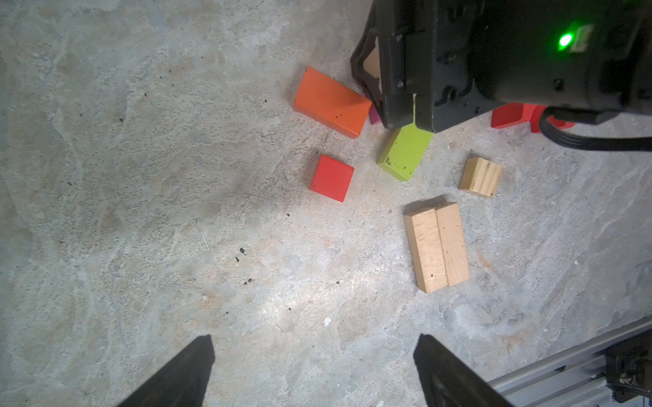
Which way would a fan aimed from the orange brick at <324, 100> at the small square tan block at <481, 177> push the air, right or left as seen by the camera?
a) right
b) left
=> a)
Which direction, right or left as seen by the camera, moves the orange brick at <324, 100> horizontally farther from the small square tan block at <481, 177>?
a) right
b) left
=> b)
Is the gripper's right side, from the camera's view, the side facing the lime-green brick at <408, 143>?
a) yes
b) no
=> a)
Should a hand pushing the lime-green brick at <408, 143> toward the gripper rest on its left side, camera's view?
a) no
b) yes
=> a)
